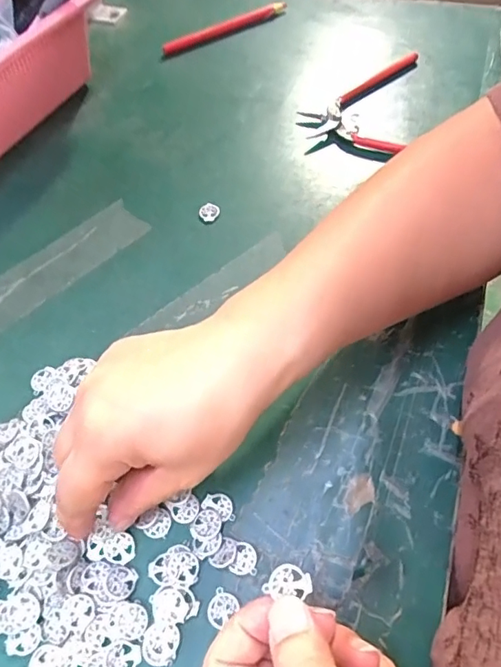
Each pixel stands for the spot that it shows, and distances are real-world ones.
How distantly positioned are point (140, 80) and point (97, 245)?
0.202m

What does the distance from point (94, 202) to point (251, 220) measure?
124mm

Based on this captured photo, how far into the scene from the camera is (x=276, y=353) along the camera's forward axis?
0.720 feet

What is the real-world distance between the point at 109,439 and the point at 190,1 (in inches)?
20.83

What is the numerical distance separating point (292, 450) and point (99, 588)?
0.117m

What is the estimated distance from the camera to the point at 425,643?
22.4cm

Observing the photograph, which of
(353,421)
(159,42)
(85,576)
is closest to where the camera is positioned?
(85,576)

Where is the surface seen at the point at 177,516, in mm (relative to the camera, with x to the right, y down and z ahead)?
(-38, 95, 260)

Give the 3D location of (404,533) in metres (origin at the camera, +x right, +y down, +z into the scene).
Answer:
(0.076, 0.099, 0.249)

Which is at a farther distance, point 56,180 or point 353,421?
point 56,180

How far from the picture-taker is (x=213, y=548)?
0.248m

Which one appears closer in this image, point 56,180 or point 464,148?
point 464,148

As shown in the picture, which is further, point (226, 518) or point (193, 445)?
point (226, 518)

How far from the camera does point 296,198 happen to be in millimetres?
377

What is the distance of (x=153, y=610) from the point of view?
0.234 m

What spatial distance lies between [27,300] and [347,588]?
0.867ft

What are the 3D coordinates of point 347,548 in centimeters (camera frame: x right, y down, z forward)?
(4.8, 10.5, 24.6)

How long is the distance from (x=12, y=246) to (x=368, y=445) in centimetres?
28.8

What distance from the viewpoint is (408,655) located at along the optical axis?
8.72 inches

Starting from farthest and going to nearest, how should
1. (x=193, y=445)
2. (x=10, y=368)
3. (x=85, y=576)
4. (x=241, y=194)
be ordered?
1. (x=241, y=194)
2. (x=10, y=368)
3. (x=85, y=576)
4. (x=193, y=445)

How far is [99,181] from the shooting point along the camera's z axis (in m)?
0.401

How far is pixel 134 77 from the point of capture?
1.541 feet

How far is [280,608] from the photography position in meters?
0.189
